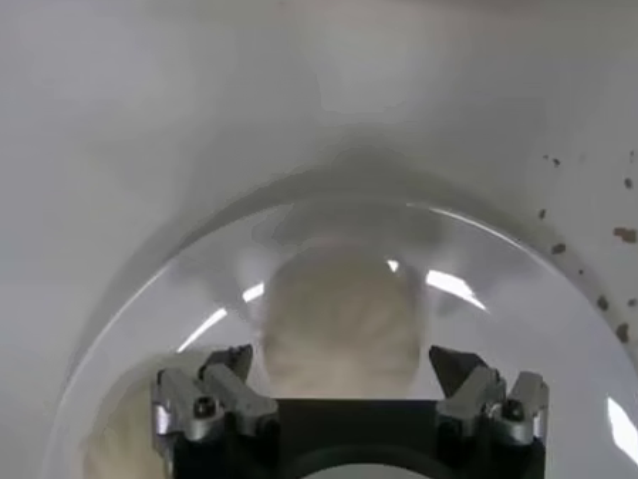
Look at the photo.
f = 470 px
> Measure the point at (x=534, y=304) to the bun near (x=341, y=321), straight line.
0.102m.
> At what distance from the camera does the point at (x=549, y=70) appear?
0.271m.
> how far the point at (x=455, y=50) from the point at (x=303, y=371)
0.202m.
